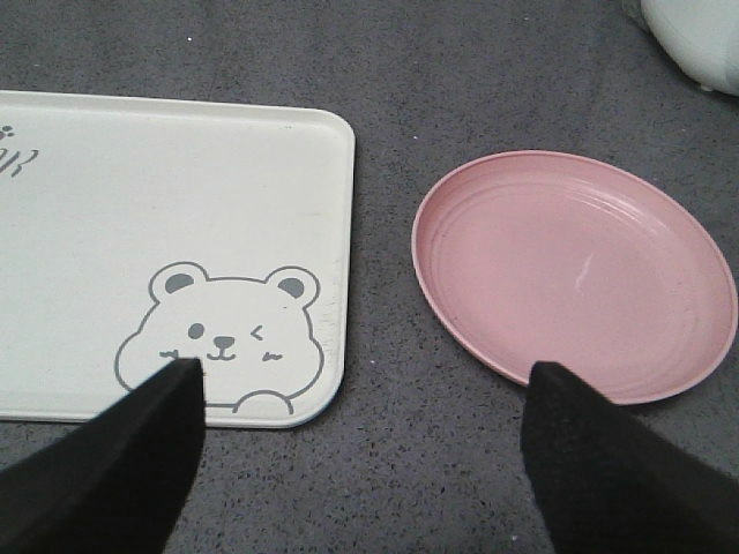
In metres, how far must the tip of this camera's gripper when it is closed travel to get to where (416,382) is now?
0.211

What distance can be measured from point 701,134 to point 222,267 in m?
0.412

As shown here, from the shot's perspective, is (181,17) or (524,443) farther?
(181,17)

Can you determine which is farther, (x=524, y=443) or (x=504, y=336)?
(x=504, y=336)

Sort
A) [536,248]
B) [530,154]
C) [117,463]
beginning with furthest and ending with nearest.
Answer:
1. [530,154]
2. [536,248]
3. [117,463]

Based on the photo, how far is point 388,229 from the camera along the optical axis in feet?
1.312

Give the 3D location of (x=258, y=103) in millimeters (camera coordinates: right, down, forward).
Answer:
(-94, -132, 485)

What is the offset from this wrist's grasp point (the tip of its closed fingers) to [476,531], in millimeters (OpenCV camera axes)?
(51, 102, 158)

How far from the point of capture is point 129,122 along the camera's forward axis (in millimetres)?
451

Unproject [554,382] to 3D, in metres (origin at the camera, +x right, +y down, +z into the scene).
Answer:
(0.034, 0.023, 0.106)

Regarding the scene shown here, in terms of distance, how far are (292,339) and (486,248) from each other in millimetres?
144

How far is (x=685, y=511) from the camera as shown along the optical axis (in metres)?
0.068

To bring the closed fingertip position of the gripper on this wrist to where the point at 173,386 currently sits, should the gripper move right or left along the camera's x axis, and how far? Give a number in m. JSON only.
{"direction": "left", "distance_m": 0.034}

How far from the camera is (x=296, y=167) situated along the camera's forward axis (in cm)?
42.7

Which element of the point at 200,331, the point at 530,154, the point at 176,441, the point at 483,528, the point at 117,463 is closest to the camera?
the point at 117,463

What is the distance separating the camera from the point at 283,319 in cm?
34.3

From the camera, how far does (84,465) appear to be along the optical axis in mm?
76

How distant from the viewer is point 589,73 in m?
0.543

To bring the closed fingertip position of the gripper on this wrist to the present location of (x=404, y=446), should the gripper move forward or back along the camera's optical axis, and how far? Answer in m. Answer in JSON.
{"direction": "forward", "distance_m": 0.182}

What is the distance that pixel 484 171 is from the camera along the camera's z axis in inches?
16.13

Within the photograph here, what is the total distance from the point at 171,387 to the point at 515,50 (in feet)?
1.789

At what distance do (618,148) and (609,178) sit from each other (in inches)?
2.91

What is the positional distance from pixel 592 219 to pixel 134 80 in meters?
0.391

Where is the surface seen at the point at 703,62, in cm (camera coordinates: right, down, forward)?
(29.1, -17.2, 50.5)

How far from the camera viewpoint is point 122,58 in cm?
51.7

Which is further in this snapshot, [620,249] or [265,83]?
[265,83]

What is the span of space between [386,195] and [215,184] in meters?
0.124
